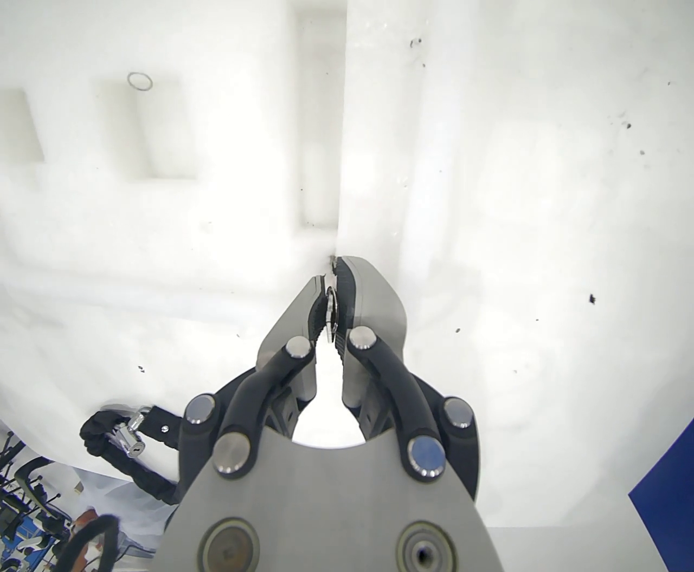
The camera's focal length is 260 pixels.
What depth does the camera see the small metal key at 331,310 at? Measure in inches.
5in
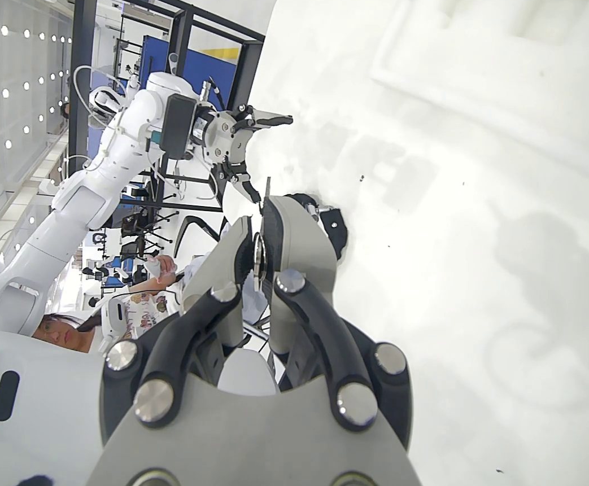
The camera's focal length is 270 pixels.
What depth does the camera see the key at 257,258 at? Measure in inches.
4in
